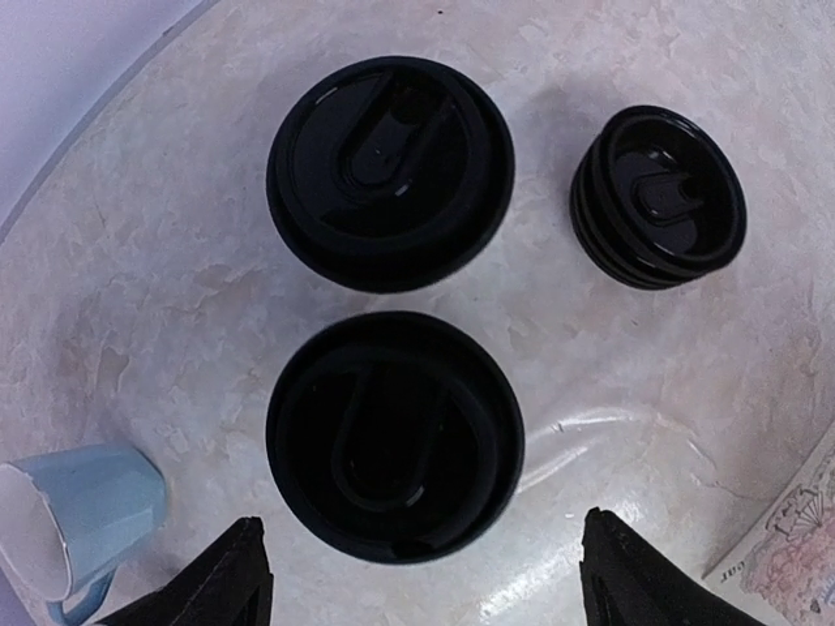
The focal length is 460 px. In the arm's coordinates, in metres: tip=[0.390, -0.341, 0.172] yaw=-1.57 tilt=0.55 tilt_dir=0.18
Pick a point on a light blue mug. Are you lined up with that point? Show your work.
Light blue mug: at (88, 505)
Where the gripper would land: (440, 482)
Gap right in the picture ≈ -0.191 m
Gap up in the picture ≈ -0.041 m
Picture right, in the arm's axes = (cos(yaw), sin(yaw)) = (cos(-1.57), sin(-1.57)) = (0.001, -1.000)
Picture up, in the arm's axes = (-sin(yaw), cos(yaw)) = (1.000, 0.001)
Move = gap right · picture right + gap up · picture up = -0.191 · (0.001, -1.000) + (-0.041) · (1.000, 0.001) = (-0.041, 0.191) m
New position = tip + move = (0.390, -0.341) + (-0.041, 0.191) = (0.349, -0.150) m
Distance to move = √((-0.041)² + 0.191²) = 0.195 m
Lined up (within 0.02 m)? 0.195 ≥ 0.02, so no
